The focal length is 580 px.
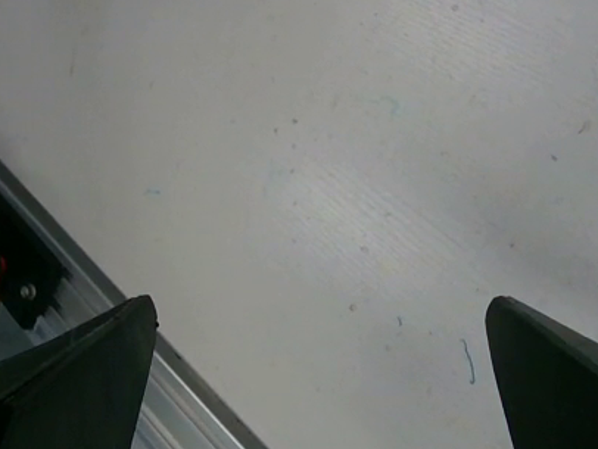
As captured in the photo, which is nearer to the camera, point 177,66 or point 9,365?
point 9,365

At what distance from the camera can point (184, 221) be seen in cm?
41.9

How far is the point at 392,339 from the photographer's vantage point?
33.0 centimetres

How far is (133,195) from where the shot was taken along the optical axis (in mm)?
449

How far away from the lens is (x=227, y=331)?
39.7cm

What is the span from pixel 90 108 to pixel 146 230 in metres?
0.12

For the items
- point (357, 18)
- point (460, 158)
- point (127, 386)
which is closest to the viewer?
point (127, 386)

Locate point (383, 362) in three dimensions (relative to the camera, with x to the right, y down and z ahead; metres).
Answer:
(0.049, 0.080, 0.333)

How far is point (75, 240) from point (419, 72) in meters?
0.31

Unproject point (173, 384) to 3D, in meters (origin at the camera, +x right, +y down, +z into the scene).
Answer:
(-0.091, 0.116, 0.420)

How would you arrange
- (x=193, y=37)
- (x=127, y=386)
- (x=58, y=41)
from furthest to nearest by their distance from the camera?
(x=58, y=41)
(x=193, y=37)
(x=127, y=386)

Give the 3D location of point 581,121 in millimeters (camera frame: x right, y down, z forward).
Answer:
(139, -51, 279)

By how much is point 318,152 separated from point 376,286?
9.0cm

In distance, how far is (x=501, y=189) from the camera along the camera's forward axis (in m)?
0.30

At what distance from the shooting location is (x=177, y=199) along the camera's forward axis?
42.4cm

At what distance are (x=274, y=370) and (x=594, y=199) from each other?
0.710 ft

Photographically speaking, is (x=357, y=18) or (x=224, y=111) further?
(x=224, y=111)

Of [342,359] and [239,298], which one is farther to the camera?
[239,298]

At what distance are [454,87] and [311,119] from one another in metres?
0.09

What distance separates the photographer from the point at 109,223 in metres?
0.46

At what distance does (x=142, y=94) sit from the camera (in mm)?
446

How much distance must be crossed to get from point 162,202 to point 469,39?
9.53 inches

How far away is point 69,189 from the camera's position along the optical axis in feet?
1.61
